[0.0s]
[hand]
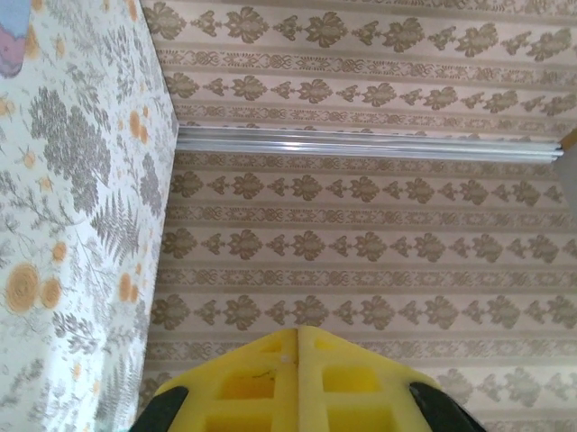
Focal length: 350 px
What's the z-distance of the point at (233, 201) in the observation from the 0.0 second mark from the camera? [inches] approximately 30.8 inches
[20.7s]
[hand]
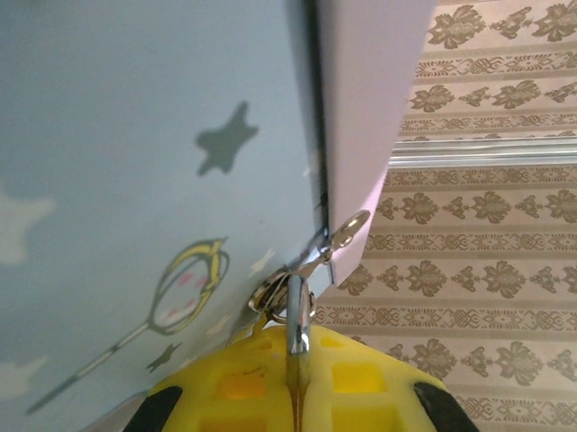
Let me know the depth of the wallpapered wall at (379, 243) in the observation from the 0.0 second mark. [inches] approximately 30.4 inches
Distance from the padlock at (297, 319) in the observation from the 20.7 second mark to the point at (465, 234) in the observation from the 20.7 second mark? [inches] approximately 26.9 inches
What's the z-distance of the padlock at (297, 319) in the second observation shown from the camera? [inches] approximately 2.9 inches
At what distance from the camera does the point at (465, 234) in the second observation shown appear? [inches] approximately 26.4 inches
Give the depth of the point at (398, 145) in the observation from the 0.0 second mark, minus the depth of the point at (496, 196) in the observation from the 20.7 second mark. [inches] 6.6 inches
